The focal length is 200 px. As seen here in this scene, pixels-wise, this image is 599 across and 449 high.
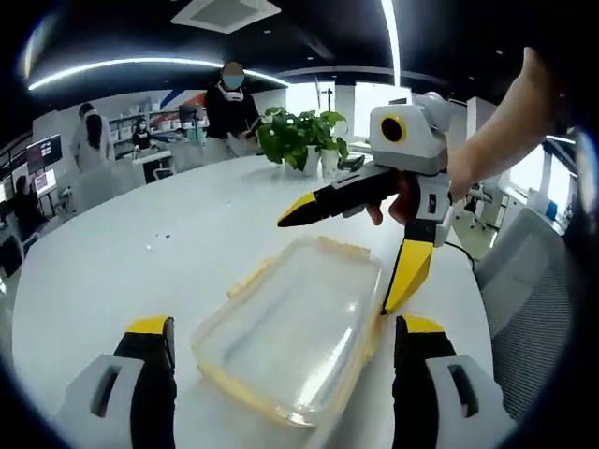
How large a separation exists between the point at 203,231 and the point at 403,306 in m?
0.379

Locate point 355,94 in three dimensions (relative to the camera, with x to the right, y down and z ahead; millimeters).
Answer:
(1881, -3961, 4737)

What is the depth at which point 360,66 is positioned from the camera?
3.963 metres

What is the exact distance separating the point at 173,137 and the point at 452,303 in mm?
5653

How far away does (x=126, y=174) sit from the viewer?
886mm

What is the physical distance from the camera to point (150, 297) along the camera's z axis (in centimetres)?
21.1

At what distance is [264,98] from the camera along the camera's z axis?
547.1 centimetres

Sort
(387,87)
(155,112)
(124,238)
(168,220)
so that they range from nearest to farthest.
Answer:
(124,238) < (168,220) < (155,112) < (387,87)

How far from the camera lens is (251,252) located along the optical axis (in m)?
0.324

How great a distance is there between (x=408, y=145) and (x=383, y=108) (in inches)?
1.80

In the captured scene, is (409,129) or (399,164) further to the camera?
(399,164)

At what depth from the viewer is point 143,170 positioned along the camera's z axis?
6.932ft

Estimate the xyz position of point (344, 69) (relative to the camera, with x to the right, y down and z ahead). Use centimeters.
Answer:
(149.9, -446.6, 417.7)

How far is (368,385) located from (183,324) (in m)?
0.208

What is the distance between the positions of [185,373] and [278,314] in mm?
127

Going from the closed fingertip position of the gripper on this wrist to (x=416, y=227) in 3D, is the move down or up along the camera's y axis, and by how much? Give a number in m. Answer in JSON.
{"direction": "up", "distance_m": 0.050}

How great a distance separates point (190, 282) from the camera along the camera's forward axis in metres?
0.249

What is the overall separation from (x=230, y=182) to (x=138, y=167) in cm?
237.8

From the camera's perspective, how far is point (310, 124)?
2.184 feet

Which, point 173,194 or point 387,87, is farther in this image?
point 387,87

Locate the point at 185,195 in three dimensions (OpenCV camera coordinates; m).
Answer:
(-0.349, -0.100, 0.579)

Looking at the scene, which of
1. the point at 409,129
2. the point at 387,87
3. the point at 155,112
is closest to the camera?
the point at 409,129

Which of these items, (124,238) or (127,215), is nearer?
(124,238)

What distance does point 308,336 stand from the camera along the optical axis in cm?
18.8

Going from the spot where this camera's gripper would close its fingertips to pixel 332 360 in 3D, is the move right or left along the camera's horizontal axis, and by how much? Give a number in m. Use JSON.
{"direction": "right", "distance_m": 0.042}

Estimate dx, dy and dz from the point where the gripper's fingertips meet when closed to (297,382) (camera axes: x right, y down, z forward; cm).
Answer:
(0.7, 9.1, 1.5)

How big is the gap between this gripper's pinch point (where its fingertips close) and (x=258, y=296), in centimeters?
12.7
